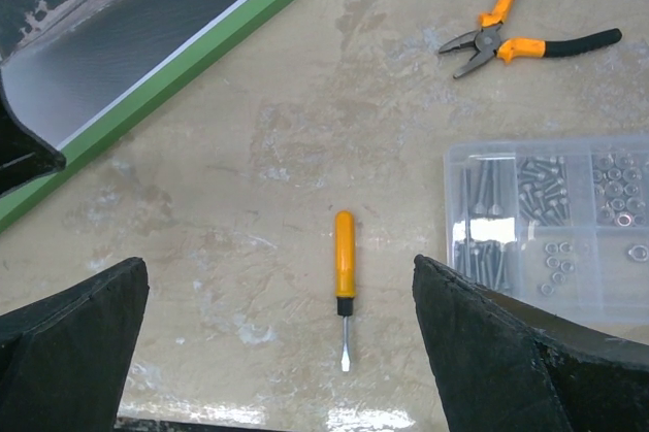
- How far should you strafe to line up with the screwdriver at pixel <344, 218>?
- right: 54 millimetres
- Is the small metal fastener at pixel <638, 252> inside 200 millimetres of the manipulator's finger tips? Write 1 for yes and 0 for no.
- 0
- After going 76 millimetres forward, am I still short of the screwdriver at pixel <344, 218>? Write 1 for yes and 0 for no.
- 1
